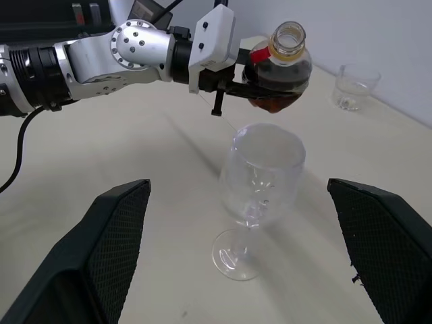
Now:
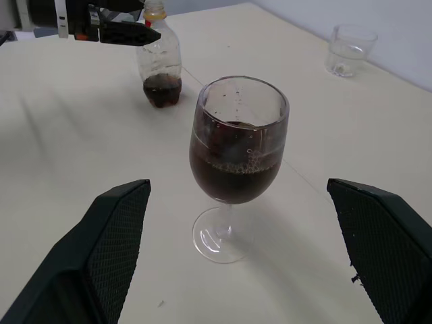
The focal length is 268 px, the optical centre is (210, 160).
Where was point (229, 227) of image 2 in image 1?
[245, 248]
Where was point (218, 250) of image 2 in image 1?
[234, 267]
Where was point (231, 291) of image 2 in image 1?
[246, 306]
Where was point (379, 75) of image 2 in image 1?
[382, 111]
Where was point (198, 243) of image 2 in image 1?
[217, 260]
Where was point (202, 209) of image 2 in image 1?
[219, 229]
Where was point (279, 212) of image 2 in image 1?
[290, 236]
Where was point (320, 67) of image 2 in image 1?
[327, 100]
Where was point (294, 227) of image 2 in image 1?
[304, 250]
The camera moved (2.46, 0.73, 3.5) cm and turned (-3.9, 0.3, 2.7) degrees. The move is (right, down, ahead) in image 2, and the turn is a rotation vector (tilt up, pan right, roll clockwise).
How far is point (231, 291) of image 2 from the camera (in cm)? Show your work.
In image 1: (246, 306)
Lens distortion: small
Corrected for the turn = (246, 306) rotated by (3.9, -0.3, -2.7) degrees = (250, 281)
Disparity in x = 250 - 231 = 19 px
Pixels from centre = 250 - 210 = 40 px
Depth = (focal length * move right - pixels from centre * move ahead) / disparity = (268 * 2.46 - 40 * 3.5) / 19 = (659.28 - 140) / 19 = 519.28 / 19 = 27.3 cm
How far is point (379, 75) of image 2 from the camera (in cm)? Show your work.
In image 1: (382, 111)
Lens distortion: small
Corrected for the turn = (382, 111) rotated by (3.9, -0.3, -2.7) degrees = (380, 84)
Disparity in y = 84 - 75 = 9 px, too small to triangulate
Depth by eye ≈ 56.4 cm
